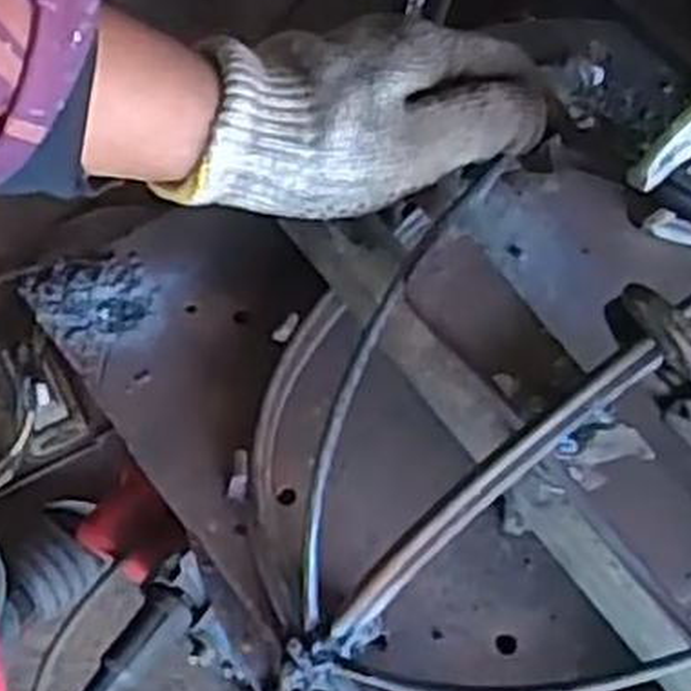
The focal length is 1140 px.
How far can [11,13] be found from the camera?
336 millimetres

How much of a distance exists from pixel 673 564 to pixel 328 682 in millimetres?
124

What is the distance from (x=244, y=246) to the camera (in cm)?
48.3

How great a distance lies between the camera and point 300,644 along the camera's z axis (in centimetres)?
39.7

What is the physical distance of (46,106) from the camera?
13.58 inches

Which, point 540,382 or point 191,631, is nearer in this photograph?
point 540,382

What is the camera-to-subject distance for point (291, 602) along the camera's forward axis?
0.404m

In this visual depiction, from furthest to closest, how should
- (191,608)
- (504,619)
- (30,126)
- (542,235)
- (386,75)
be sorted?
(191,608)
(542,235)
(504,619)
(386,75)
(30,126)

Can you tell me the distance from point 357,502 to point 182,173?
14.4cm

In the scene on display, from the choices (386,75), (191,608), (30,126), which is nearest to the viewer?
(30,126)

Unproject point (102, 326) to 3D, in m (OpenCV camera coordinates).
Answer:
(-0.097, -0.008, 0.457)

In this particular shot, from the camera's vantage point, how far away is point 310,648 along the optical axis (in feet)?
1.297

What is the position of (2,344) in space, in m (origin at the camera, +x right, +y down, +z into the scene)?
(-0.384, -0.002, 1.291)

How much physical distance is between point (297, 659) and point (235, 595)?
0.155 ft

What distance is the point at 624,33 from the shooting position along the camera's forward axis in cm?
60.1

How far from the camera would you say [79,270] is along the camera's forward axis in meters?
0.458

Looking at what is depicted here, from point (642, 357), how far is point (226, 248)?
0.640 ft

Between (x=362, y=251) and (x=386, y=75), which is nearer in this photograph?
(x=386, y=75)

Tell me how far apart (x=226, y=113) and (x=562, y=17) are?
0.298 m

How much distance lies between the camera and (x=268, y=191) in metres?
0.395

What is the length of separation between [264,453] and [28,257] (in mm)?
1034

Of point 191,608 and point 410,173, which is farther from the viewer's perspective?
point 191,608

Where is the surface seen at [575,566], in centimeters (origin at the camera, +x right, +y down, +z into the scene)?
(8.2, 7.8, 41.2)
